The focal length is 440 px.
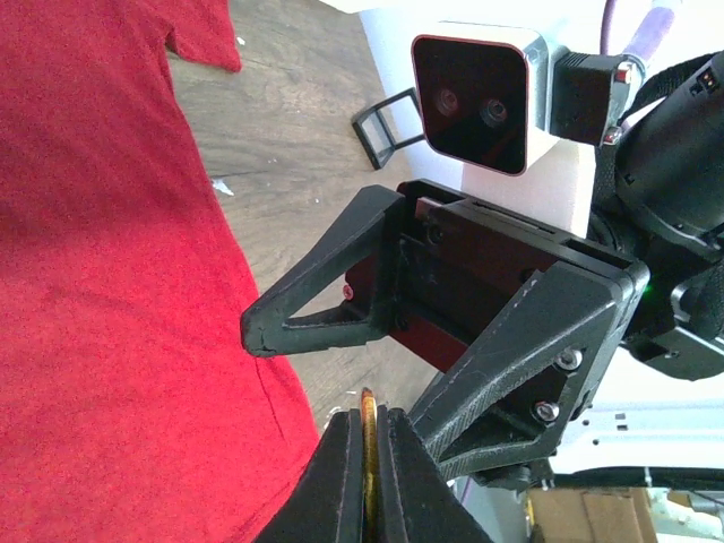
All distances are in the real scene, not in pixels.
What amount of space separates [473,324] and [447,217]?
0.044 metres

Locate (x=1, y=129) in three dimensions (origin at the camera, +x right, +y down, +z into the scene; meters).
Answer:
(-0.191, -0.077, 0.230)

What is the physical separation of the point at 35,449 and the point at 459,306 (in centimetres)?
21.0

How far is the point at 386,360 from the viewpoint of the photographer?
507 millimetres

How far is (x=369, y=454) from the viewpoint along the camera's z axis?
3.17 inches

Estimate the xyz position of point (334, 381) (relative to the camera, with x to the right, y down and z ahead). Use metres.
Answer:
(-0.030, 0.100, 0.418)

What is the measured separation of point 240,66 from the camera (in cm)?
40.0

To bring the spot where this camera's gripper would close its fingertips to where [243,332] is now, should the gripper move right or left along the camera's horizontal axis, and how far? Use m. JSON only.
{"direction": "left", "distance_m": 0.039}

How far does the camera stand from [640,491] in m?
0.761

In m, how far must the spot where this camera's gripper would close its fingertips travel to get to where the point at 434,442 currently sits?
0.019

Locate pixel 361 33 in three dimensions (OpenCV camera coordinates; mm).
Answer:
(-8, -371, 675)

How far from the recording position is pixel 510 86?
4.88 inches

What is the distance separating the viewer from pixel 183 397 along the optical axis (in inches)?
11.07

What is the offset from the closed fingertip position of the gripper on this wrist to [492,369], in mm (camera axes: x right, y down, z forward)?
(31, -11, 16)

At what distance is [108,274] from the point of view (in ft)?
0.850

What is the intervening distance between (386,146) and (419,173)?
141mm

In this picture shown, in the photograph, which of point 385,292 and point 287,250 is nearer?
point 385,292

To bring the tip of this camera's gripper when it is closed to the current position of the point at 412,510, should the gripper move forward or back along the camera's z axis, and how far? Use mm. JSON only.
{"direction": "back", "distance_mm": 39}

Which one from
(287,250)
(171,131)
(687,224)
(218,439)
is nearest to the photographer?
(687,224)

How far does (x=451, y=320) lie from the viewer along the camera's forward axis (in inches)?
7.23

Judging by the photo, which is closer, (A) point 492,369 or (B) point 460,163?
(A) point 492,369

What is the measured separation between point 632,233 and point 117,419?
11.14 inches

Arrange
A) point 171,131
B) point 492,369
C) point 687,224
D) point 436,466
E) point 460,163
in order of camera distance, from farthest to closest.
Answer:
point 460,163 → point 171,131 → point 687,224 → point 492,369 → point 436,466

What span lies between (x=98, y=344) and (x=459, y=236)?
0.681 feet

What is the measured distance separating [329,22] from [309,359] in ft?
1.497

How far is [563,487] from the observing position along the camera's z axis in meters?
0.770

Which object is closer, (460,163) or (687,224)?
(687,224)
